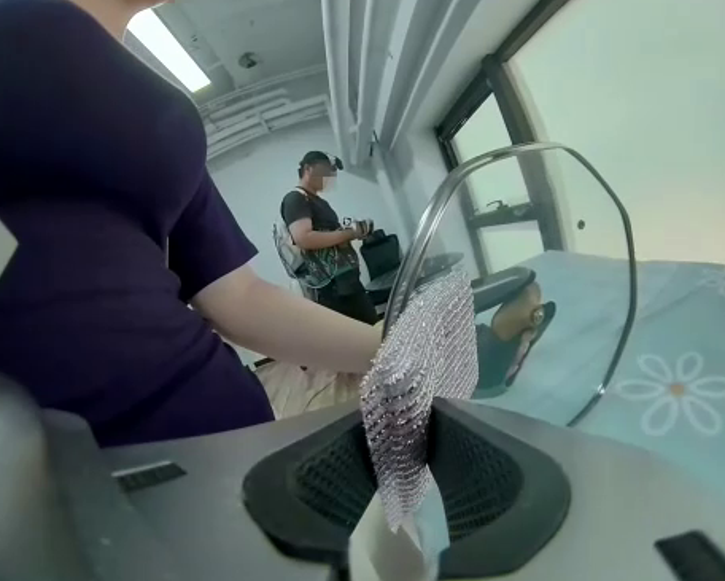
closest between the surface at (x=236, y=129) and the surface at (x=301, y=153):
the surface at (x=236, y=129)
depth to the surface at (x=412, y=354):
0.08 metres
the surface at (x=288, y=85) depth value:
2.34 metres
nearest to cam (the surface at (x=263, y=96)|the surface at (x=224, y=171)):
the surface at (x=263, y=96)
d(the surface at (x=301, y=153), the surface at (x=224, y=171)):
1.03 metres
